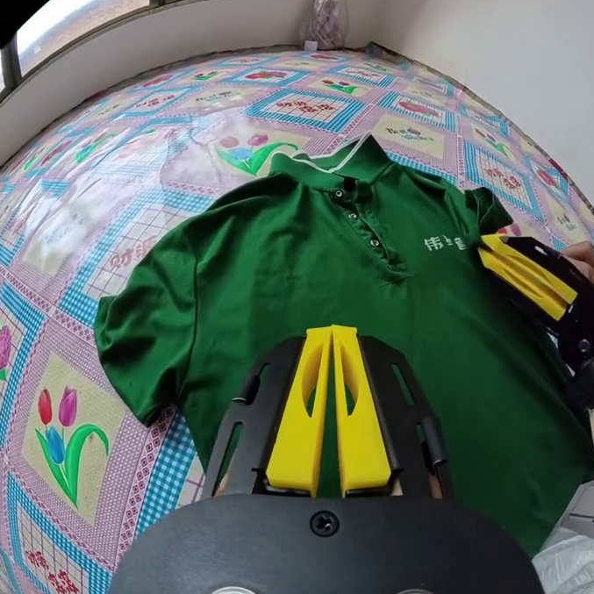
### the depth at point (250,273)? Roughly is fine.
32 centimeters

### the depth at point (375,261)? Roughly is fine.
33 centimeters

### the depth at point (180,494)? Roughly is fine.
20 centimeters

### the depth at point (152,500)? Roughly is fine.
19 centimeters

### the depth at point (387,282)? Roughly is fine.
32 centimeters

### the depth at point (239,229)? Roughly is fine.
35 centimeters

### Camera-to-point (355,287) range? Roughly is fine.
32 centimeters

### In the actual world, point (239,229) is how far from point (355,287)? Roughly is fine.
18 centimeters

